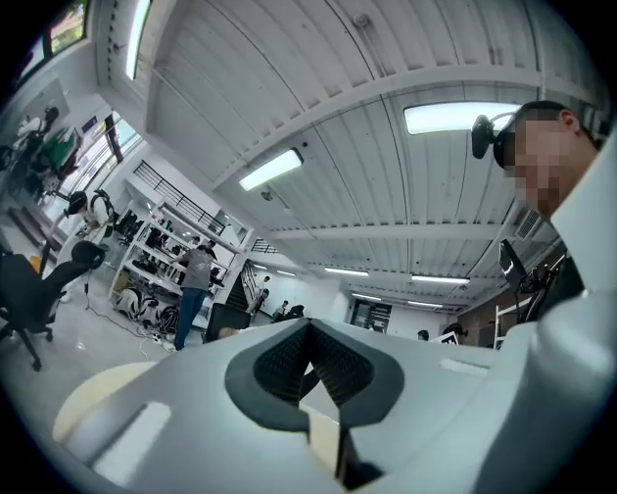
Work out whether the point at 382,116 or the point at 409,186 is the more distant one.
The point at 409,186.
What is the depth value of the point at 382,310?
5.92 m.
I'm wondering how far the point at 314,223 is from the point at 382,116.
2.17 m.
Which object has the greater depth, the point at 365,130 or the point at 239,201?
The point at 239,201.
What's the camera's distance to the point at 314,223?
2.96 m.
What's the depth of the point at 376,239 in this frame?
2.67 m.
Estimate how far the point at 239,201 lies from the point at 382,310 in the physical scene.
6.83 m.
